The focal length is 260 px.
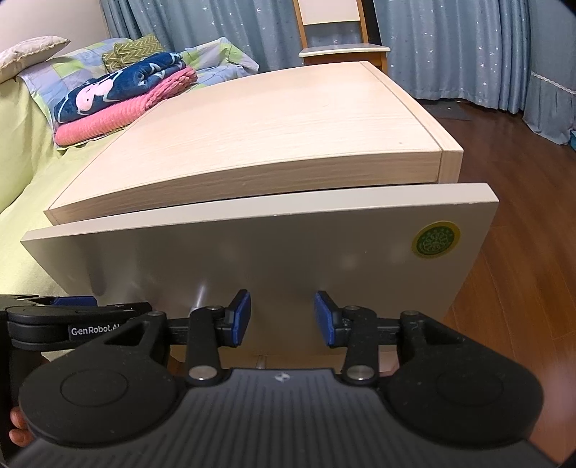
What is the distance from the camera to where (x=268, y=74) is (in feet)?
1.272

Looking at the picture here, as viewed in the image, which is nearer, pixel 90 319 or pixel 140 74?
pixel 90 319

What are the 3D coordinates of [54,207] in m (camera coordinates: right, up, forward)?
(-0.251, 0.025, 0.212)

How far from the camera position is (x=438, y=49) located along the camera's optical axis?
1081 millimetres

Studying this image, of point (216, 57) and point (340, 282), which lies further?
point (216, 57)

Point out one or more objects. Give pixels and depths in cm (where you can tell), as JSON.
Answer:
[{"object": "chair", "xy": [338, 36], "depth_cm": 116.7}, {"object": "yellow-green cover", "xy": [21, 158]}, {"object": "silver handle", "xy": [195, 308]}, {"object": "light wood nightstand", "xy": [273, 129], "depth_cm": 19.8}]

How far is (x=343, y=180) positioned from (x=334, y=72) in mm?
240

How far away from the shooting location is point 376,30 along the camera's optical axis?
3.572ft

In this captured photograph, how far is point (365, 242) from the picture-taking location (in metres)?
0.109

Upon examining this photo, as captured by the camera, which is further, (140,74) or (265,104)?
(140,74)

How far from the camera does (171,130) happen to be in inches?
10.38

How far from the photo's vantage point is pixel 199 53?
1188 millimetres

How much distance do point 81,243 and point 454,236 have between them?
20.4 centimetres

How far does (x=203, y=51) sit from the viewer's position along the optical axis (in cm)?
118.3

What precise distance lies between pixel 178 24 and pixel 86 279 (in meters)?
1.663

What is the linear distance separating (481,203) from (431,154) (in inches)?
2.39

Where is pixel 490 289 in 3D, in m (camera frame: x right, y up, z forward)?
(0.510, -0.146, 0.503)

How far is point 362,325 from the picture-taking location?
3.15 inches
